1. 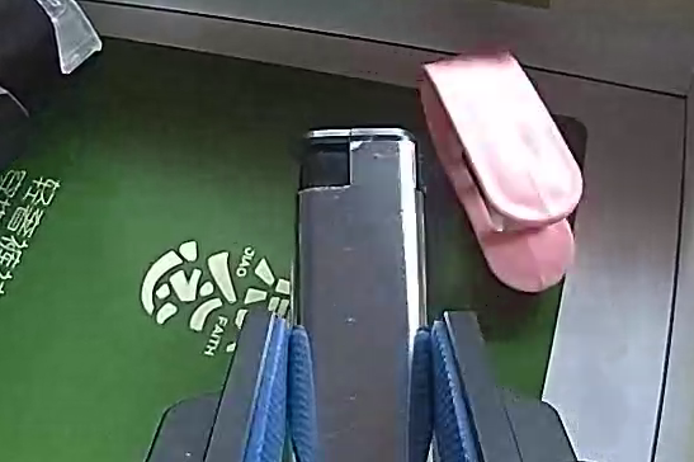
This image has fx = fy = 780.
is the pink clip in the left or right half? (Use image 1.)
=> right
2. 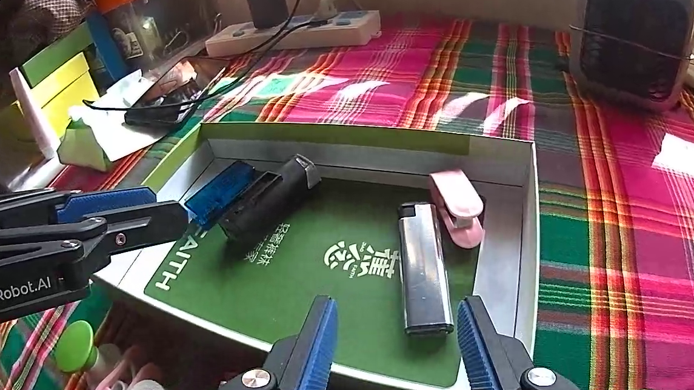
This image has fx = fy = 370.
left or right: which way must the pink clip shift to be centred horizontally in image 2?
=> left
